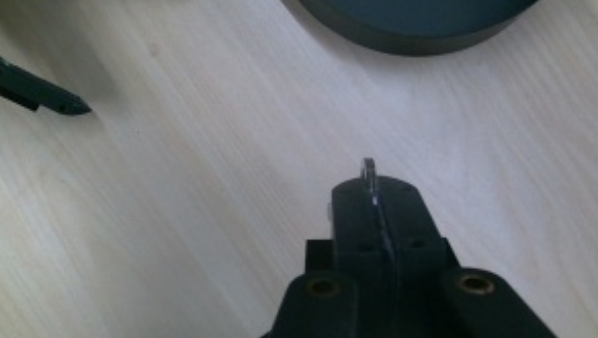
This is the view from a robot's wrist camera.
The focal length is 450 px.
[request] Q: distance between the spot at column 529, row 37 and the spot at column 199, row 150?
[A] 17.5 centimetres
[B] 35.9 centimetres
[reply] A
[request] From this vantage point, how far off is the spot at column 435, row 80?
[A] 22.1 centimetres
[B] 32.0 centimetres
[reply] A
[request] How far away does the spot at column 127, row 142 sit from the point where this was shot?
[A] 49.9 centimetres
[B] 23.0 centimetres
[reply] B
[request] Please report the distance between the lens and the spot at column 510, row 121.
[A] 21.7 centimetres
[B] 97.6 centimetres
[C] 46.0 centimetres
[D] 207.0 centimetres
[reply] A
[request] How far off is the spot at column 19, row 179 from whoever took this picture?
[A] 47.8 centimetres
[B] 23.3 centimetres
[reply] B
[request] the depth at the spot at column 199, row 150?
[A] 22.7 centimetres
[B] 11.9 centimetres
[reply] A
[request] please estimate depth for the spot at column 529, row 37
[A] 21.9 centimetres
[B] 39.5 centimetres
[reply] A
[request] I want to know how far the spot at column 171, row 252 is from the camera.
[A] 10.8 centimetres
[B] 2.5 centimetres
[C] 22.5 centimetres
[D] 5.2 centimetres
[reply] C
